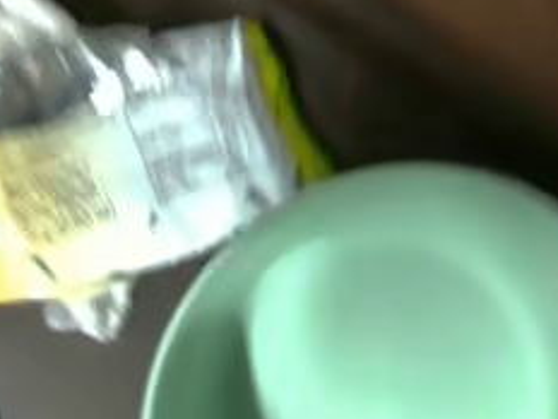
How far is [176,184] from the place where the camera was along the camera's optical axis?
0.189 m

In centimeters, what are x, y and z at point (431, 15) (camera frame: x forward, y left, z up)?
(22.7, -4.6, 5.8)

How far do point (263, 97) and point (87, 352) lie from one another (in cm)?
8.3

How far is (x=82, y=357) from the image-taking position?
215mm

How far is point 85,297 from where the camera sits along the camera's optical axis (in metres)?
0.195

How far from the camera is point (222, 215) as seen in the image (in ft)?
0.635

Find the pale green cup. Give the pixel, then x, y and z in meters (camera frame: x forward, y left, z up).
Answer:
(398,369), at (0.219, -0.033, -0.044)

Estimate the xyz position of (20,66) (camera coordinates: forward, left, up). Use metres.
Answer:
(0.180, 0.059, 0.033)

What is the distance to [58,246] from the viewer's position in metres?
0.183

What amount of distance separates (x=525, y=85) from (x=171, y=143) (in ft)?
0.355

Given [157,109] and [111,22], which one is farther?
[111,22]

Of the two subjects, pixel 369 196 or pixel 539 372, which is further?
pixel 539 372

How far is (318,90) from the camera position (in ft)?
0.730

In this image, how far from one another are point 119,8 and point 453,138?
103 millimetres

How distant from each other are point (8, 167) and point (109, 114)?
25mm

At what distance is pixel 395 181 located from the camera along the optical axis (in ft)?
0.617

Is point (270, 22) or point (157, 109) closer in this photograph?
point (157, 109)

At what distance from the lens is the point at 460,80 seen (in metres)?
0.225

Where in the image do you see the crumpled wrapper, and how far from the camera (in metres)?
(39, 189), 0.179 metres
